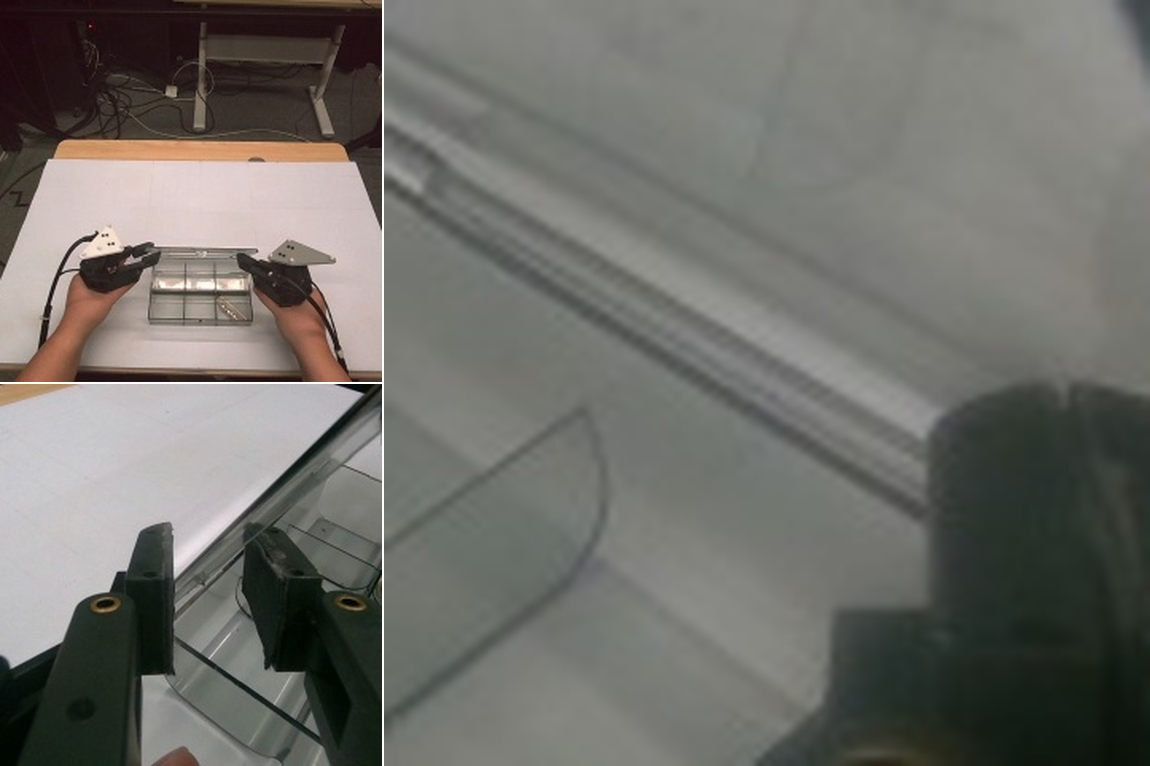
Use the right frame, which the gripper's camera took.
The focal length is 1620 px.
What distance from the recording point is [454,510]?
0.236 meters

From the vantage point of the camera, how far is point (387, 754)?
0.204 meters

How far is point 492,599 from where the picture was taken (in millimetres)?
222

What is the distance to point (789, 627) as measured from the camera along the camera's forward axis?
208mm

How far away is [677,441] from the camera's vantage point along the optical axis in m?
0.240

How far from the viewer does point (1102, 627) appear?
0.259ft

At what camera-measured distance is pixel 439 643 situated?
0.713ft

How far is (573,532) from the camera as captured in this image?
22.9 cm

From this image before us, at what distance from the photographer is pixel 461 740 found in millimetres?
204

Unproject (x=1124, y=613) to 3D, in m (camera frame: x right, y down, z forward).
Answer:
(0.018, 0.012, 0.079)
